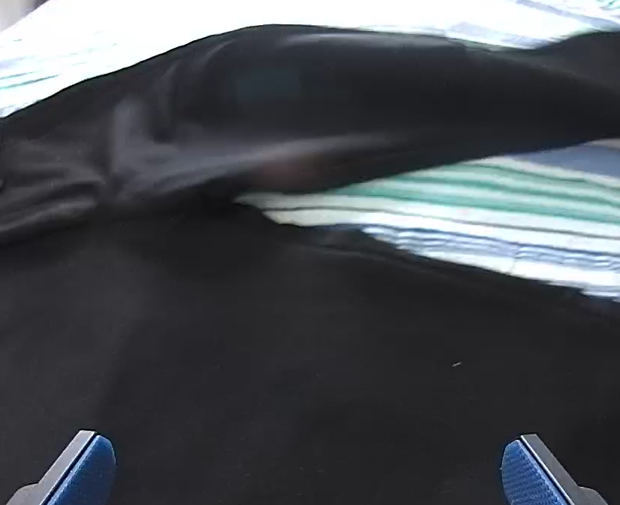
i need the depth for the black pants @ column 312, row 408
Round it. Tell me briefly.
21 centimeters or so.
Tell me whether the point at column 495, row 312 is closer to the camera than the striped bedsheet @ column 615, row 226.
Yes.
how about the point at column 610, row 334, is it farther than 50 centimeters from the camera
No.
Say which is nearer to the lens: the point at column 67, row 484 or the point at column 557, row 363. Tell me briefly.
The point at column 67, row 484 is closest.
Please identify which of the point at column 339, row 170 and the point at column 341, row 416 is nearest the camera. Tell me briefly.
That's the point at column 341, row 416.
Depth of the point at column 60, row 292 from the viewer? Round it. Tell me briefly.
Depth: 26 centimeters.
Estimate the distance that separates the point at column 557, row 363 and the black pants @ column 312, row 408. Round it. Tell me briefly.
approx 13 centimeters
